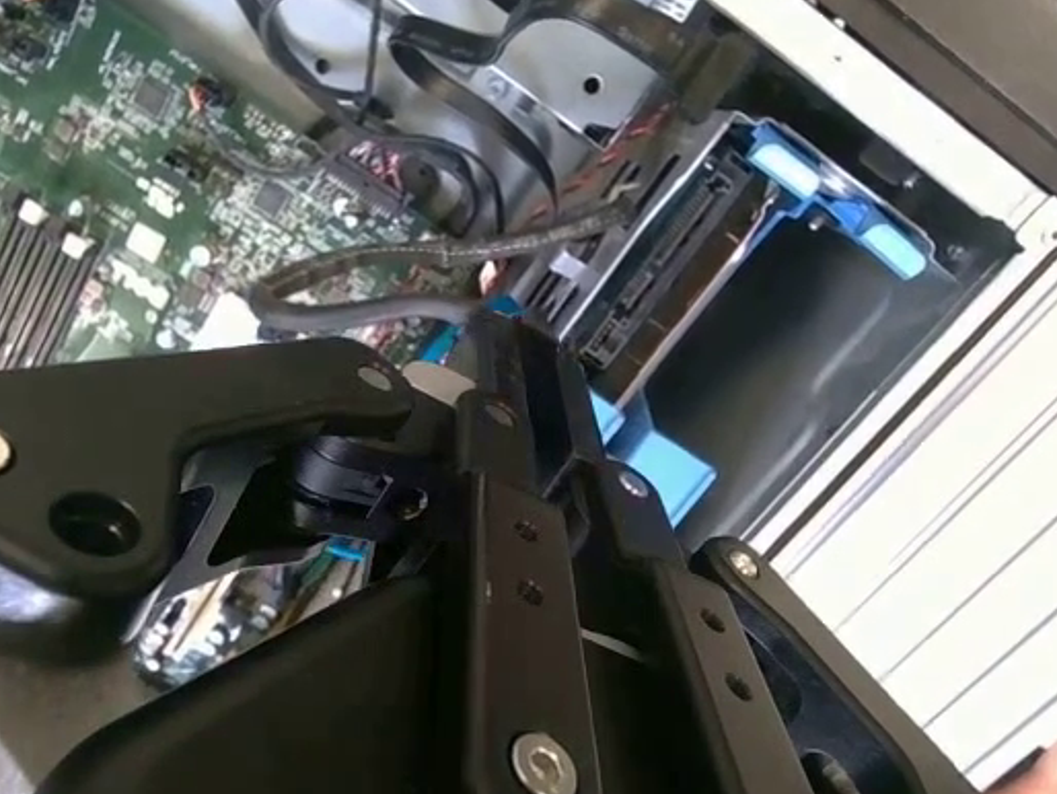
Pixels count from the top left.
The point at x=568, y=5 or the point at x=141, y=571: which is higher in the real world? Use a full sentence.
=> The one that's higher is the point at x=141, y=571.
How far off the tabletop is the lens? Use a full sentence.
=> The lens's height over the tabletop is 34 cm.
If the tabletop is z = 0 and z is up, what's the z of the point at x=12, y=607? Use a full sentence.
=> Measured up from the tabletop, the point at x=12, y=607 is at 28 cm.
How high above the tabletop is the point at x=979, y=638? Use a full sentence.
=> The point at x=979, y=638 is 0 cm above the tabletop.
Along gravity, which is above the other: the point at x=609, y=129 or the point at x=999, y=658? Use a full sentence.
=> Of the point at x=609, y=129 and the point at x=999, y=658, the point at x=609, y=129 is higher.
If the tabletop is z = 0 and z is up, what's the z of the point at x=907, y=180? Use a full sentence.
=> Measured up from the tabletop, the point at x=907, y=180 is at 14 cm.
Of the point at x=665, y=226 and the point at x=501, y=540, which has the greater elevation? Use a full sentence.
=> Of the point at x=665, y=226 and the point at x=501, y=540, the point at x=501, y=540 is higher.
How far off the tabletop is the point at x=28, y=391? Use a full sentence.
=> The point at x=28, y=391 is 26 cm above the tabletop.
